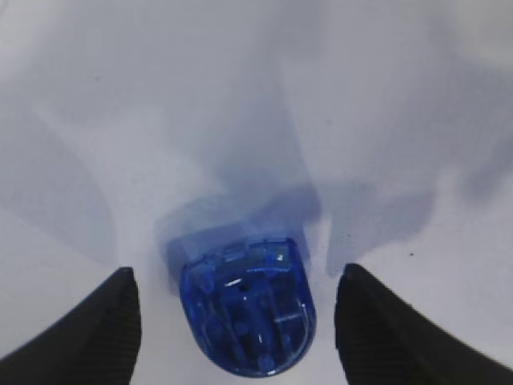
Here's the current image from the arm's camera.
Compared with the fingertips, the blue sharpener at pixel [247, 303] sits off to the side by 0.3 centimeters to the right.
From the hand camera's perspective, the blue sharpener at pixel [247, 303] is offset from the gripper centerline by 0.7 centimeters down.
